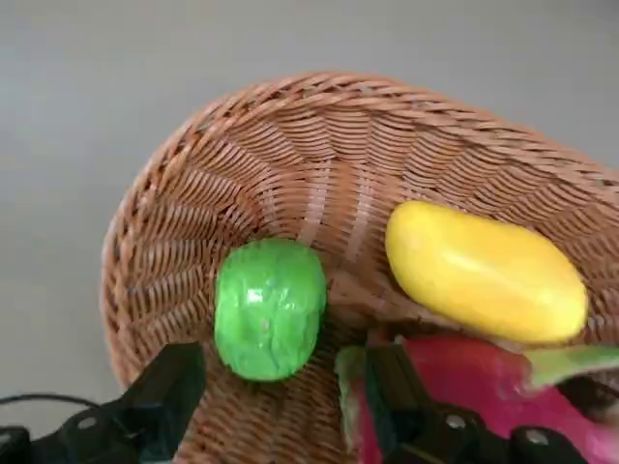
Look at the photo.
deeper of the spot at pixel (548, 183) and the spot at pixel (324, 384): The spot at pixel (324, 384)
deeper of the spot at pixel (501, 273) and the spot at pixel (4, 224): The spot at pixel (4, 224)
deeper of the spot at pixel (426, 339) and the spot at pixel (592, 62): The spot at pixel (592, 62)
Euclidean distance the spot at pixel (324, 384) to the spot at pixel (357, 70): 22 cm
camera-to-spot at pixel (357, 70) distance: 25 cm
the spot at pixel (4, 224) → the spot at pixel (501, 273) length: 32 cm
